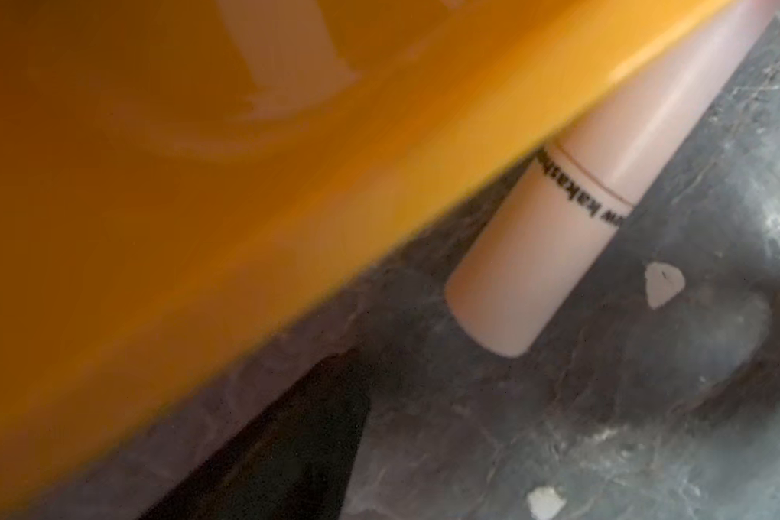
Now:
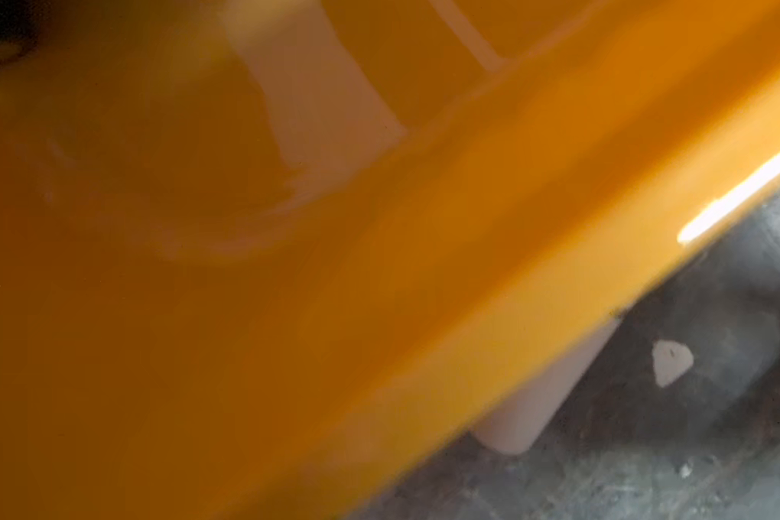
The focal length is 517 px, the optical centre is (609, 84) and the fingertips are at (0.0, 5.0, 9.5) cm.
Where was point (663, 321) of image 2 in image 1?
[655, 243]
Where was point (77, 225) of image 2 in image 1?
[70, 122]
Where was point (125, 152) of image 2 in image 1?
[119, 55]
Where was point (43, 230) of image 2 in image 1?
[37, 123]
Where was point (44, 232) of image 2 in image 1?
[38, 125]
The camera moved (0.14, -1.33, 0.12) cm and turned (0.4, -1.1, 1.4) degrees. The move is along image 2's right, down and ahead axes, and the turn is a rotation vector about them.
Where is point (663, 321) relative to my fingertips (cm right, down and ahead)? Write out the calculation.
Match in image 1: (655, 243)
Lens distortion: small
Corrected for the turn = (655, 243) rotated by (-0.4, 1.1, -1.4) degrees = (669, 246)
Shift in y = 246 − 321 = -75 px
Pixels from centre = 246 − 84 = 162 px
Depth = (focal length × move down − pixels from centre × move ahead) / shift = (517 × (-1.33) − 162 × 0.12) / (-75) = (-687.61 − 19.44) / (-75) = -707.05 / (-75) = 9.4 cm
Right of the camera ≈ 1.0 cm
Down from the camera ≈ 4.0 cm
From the fingertips = (right, down, depth) − fingertips = (1.0, 4.0, 9.4) − (0.0, 5.0, 9.5) = (1.0, -1.0, -0.1) cm
Between the fingers? yes
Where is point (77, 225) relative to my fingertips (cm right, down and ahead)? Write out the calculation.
Match in image 1: (70, 122)
Lens distortion: small
Corrected for the turn = (70, 122) rotated by (-0.4, 1.1, -1.4) degrees = (91, 138)
Shift in y = 138 − 225 = -87 px
Pixels from centre = 138 − 84 = 54 px
Depth = (focal length × move down − pixels from centre × move ahead) / shift = (517 × (-1.33) − 54 × 0.12) / (-87) = (-687.61 − 6.48) / (-87) = -694.09 / (-87) = 8.0 cm
Right of the camera ≈ -8.2 cm
Down from the camera ≈ 2.0 cm
From the fingertips = (right, down, depth) − fingertips = (-8.2, 2.0, 8.0) − (0.0, 5.0, 9.5) = (-8.2, -3.0, -1.5) cm
Between the fingers? no
